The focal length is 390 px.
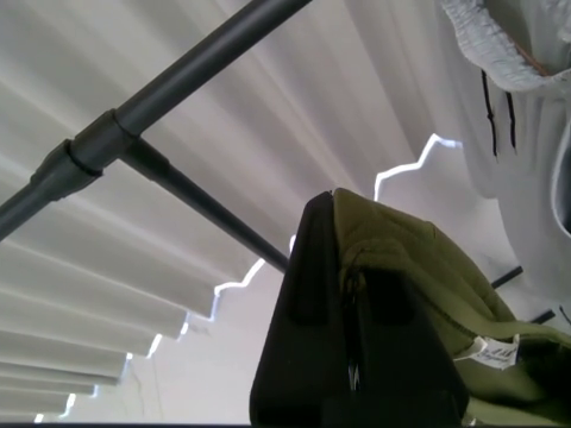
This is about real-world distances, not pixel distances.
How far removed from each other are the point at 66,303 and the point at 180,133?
699 mm

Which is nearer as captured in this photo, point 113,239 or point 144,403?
point 113,239

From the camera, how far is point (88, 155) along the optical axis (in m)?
0.254

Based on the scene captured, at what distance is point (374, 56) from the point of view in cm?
104.9

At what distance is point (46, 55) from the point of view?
761mm

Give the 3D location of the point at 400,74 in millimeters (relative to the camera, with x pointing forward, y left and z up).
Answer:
(1132, -343, 416)

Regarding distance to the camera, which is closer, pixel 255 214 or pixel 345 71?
pixel 345 71

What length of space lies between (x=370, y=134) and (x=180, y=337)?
3.654ft

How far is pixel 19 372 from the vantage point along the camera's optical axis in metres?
1.405

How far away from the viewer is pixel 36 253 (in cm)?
108.7

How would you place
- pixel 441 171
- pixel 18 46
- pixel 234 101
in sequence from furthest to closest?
pixel 441 171 > pixel 234 101 > pixel 18 46

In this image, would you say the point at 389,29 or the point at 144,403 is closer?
the point at 389,29

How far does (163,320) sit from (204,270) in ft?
0.906

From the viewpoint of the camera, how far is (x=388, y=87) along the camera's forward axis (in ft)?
3.782

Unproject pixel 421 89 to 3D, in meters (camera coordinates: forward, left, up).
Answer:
(1.219, -0.439, 0.400)

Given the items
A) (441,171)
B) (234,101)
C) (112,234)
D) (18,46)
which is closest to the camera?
(18,46)

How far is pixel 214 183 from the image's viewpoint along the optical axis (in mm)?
1169

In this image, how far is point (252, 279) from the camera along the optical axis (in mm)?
1572

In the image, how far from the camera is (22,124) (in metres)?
0.841

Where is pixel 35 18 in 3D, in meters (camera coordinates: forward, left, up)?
(0.707, 0.451, 0.354)

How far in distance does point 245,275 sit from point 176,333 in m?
0.382

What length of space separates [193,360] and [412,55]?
134.5 cm

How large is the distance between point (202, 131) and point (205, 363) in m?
0.930
